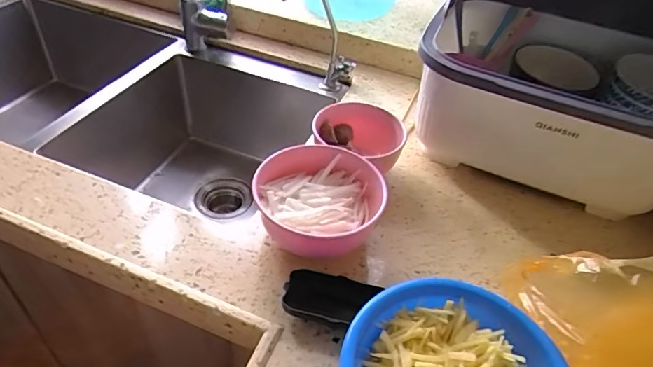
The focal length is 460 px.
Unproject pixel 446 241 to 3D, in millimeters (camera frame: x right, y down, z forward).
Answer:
(152, 74, 587)

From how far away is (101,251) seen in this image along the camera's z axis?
1.747 feet

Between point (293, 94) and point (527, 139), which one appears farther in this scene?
point (293, 94)

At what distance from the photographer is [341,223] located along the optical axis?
0.537m

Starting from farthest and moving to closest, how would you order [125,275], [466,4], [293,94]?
1. [293,94]
2. [466,4]
3. [125,275]

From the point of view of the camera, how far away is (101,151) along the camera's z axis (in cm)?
107.0

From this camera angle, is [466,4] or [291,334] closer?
[291,334]

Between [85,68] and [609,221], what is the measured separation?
45.44 inches

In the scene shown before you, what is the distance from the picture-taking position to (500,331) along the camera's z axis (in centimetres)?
43.5

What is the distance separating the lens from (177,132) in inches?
41.06

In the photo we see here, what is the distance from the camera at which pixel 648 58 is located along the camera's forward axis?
27.54 inches

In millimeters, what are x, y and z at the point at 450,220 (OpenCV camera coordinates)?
(165, 49, 617)

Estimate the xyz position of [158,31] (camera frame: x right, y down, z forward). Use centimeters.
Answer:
(-35.7, -32.3, 98.8)

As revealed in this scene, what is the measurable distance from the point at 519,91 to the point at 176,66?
68.4cm

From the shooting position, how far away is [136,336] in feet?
2.337

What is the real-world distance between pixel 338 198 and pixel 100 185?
12.42 inches

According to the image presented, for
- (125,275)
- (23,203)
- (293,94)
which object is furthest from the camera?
(293,94)

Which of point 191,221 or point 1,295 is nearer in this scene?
point 191,221

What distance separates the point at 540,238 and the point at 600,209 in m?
0.105

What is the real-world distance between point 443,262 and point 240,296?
24.4 cm

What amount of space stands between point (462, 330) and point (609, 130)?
29.8 cm

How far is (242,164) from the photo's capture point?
102.1 centimetres

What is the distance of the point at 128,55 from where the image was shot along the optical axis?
1059mm
